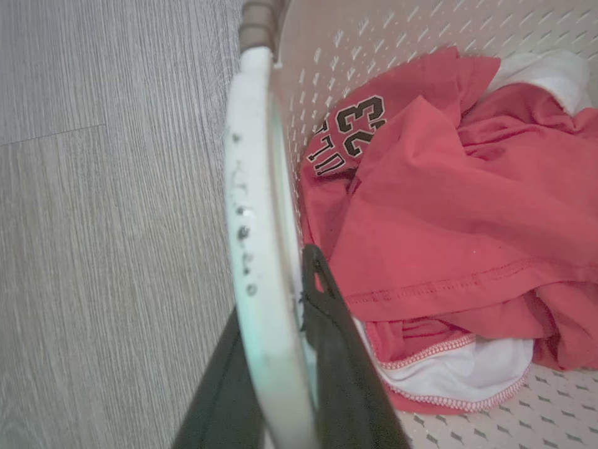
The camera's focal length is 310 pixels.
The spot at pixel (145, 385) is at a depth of 23.8 centimetres.
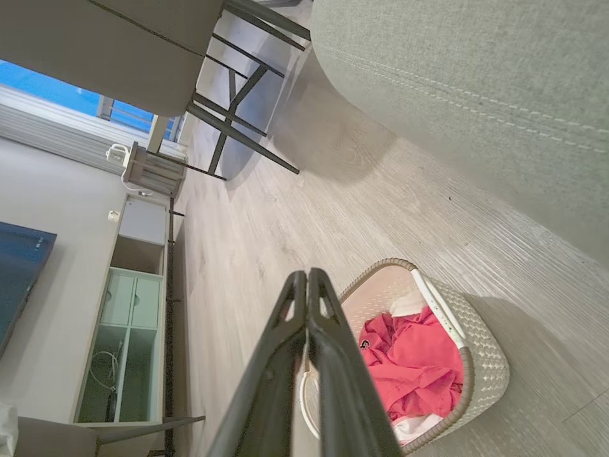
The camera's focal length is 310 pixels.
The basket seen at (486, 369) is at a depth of 34.8 centimetres.
